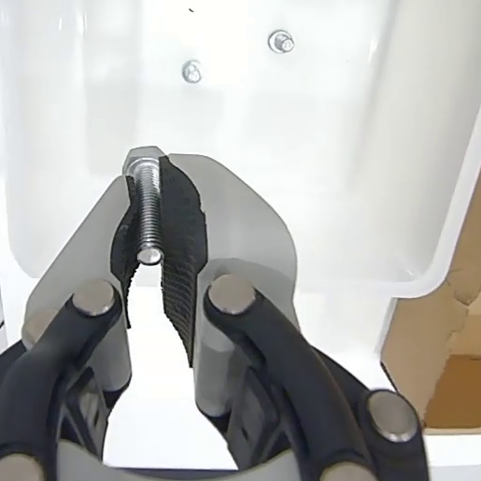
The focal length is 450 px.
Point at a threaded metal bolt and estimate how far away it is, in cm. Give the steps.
Position in the image: (146, 171)
Edge pixels: (143, 158), (148, 264)
Apparent span = √((148 - 143)² + (264 - 158)²) = 106 px
Real span ≈ 3.0 cm
Distance from the camera = focal length × real span / apparent span = 450 × 3.0 / 106 = 12.7 cm
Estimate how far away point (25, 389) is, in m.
0.071
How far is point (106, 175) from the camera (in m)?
0.284
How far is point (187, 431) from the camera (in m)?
0.380
